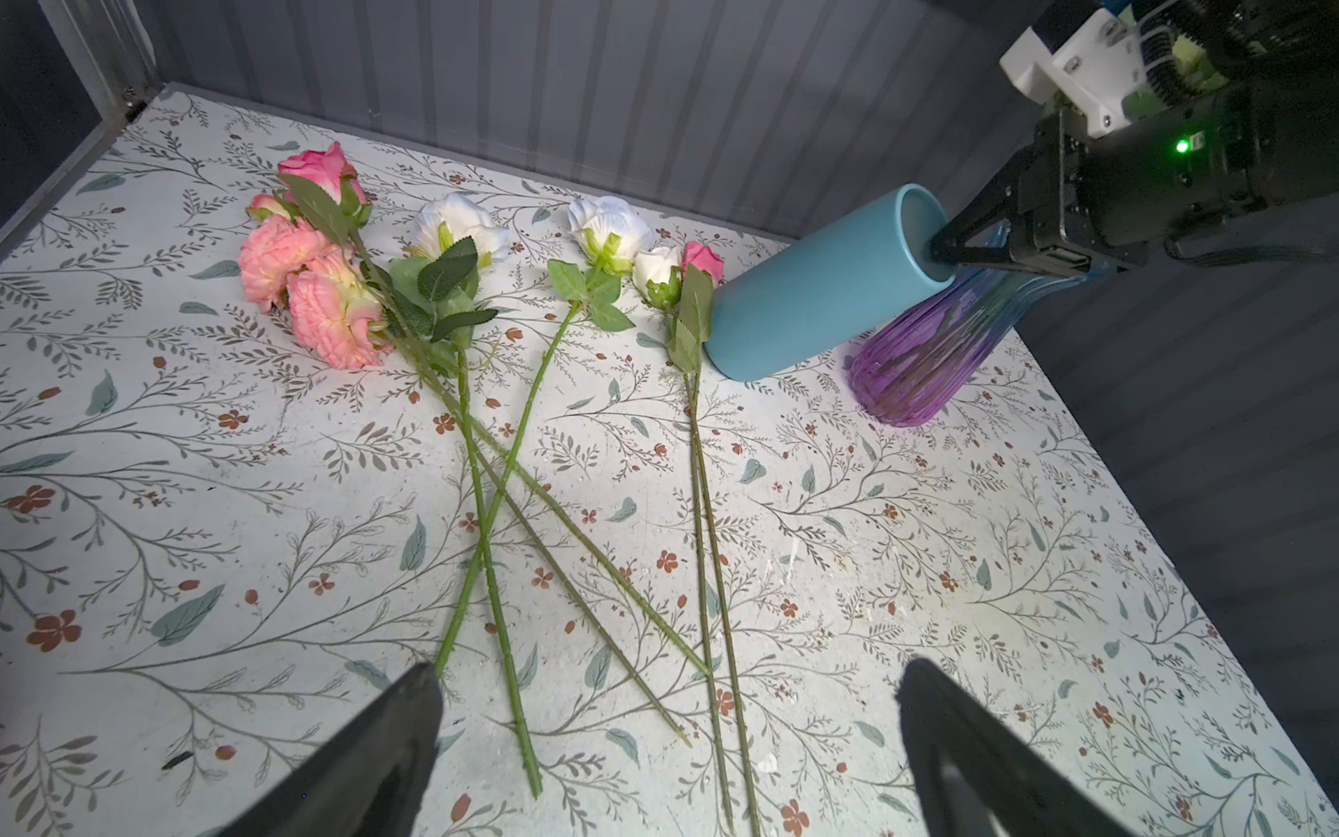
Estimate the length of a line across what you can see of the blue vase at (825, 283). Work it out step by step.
Physical size ≈ 8.5 cm
Edge pixels: (802, 239), (854, 336)
Size in pixels = √((854 − 802)² + (336 − 239)²) = 110 px
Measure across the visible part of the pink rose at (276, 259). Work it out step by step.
Physical size ≈ 3.9 cm
Edge pixels: (251, 234), (291, 273)
Size in pixels = √((291 − 251)² + (273 − 234)²) = 56 px
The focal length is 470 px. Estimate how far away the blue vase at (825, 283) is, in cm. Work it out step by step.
Depth = focal length × physical size ÷ size in pixels = 470 × 8.5 ÷ 110 = 36.3 cm
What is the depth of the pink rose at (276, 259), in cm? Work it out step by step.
Depth = focal length × physical size ÷ size in pixels = 470 × 3.9 ÷ 56 = 32.7 cm
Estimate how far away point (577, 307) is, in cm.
44.1
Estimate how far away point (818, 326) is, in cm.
38.9
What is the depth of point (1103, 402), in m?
0.70
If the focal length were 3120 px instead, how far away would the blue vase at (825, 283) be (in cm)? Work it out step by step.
Depth = focal length × physical size ÷ size in pixels = 3120 × 8.5 ÷ 110 = 241.1 cm
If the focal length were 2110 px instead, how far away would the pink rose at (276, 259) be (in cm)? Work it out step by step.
Depth = focal length × physical size ÷ size in pixels = 2110 × 3.9 ÷ 56 = 146.9 cm
